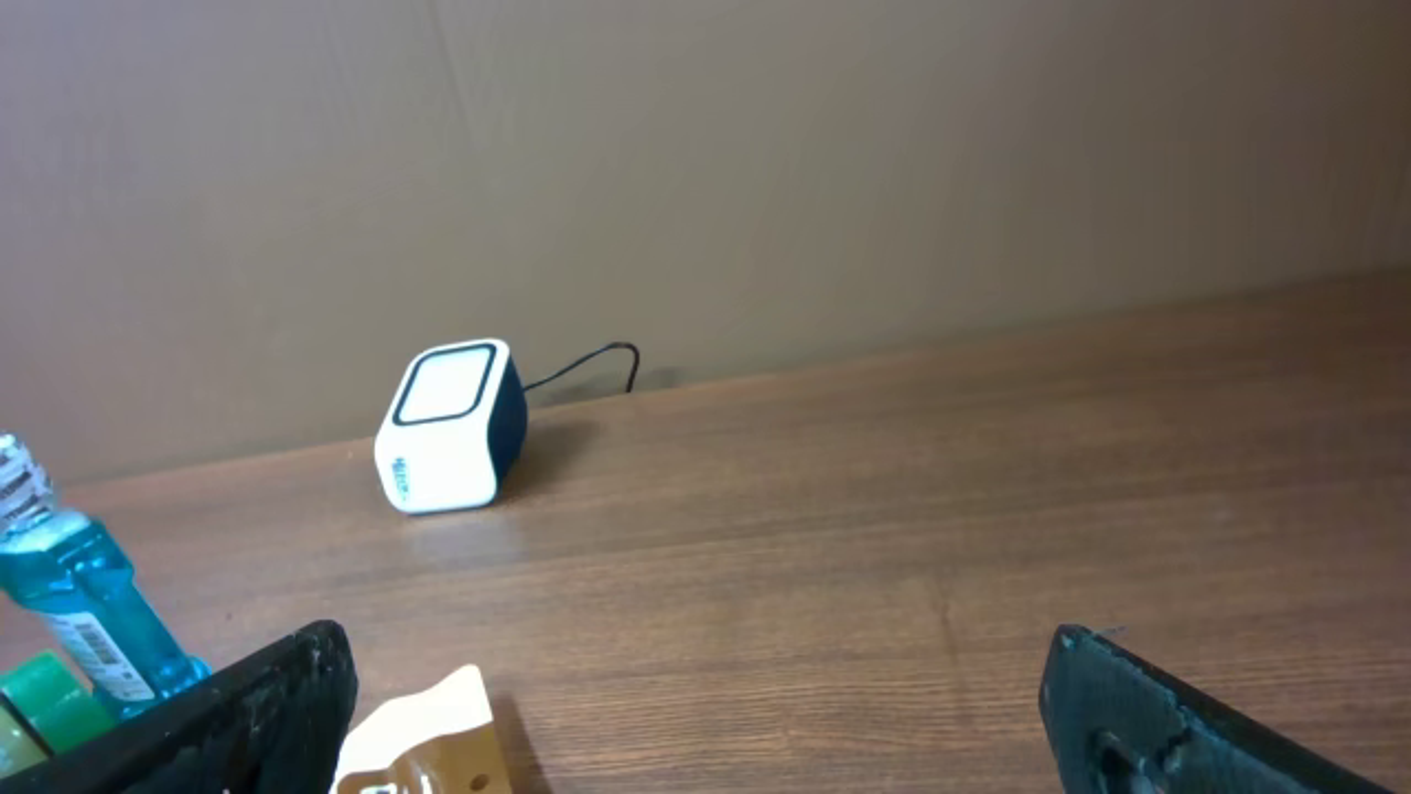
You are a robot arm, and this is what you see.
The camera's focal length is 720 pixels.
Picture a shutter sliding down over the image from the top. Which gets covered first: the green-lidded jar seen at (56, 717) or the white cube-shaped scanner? The white cube-shaped scanner
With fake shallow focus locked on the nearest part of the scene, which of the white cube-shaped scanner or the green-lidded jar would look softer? The white cube-shaped scanner
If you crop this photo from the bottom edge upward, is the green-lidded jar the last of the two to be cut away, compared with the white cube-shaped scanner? No
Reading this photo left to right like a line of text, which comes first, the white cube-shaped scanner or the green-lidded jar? The green-lidded jar
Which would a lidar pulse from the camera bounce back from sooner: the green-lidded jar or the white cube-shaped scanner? The green-lidded jar
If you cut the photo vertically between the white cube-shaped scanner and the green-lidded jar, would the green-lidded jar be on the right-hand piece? No
